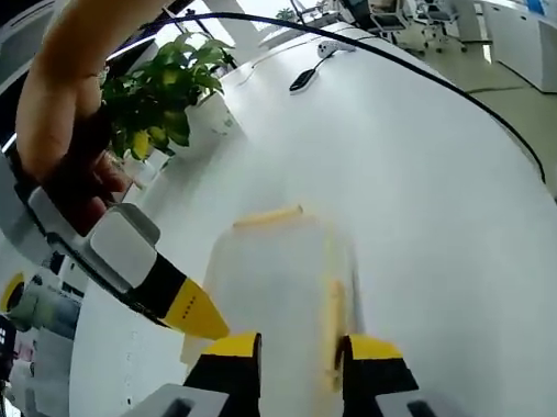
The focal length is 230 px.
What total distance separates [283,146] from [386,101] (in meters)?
0.185

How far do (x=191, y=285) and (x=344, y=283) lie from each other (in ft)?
0.435

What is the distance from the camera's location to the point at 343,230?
220 mm

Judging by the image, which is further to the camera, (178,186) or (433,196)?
(178,186)

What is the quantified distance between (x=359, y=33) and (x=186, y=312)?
3.406ft

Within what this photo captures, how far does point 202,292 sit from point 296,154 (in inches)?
10.78

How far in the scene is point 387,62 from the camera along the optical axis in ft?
1.354

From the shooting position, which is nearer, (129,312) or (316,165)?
(316,165)

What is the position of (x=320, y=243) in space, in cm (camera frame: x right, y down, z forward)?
(4.1, 3.4, 22.6)

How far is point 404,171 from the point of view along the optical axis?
0.725 ft

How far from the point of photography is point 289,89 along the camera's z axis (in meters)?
0.517

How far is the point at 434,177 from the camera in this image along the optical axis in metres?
0.197

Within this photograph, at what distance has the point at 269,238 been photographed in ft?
0.871

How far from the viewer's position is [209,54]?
17.39 inches

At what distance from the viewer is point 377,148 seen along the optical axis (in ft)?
0.862

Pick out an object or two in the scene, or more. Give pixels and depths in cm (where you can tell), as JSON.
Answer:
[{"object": "black cable", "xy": [416, 70]}, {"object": "clear plastic food container", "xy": [276, 330]}, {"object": "potted plant", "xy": [164, 88], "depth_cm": 39.1}, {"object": "white table", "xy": [449, 230], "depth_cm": 15.9}, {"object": "side latch", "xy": [335, 311]}]

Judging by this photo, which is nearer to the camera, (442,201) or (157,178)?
(442,201)

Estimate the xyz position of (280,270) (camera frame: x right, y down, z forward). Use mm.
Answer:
(2, 63, 230)
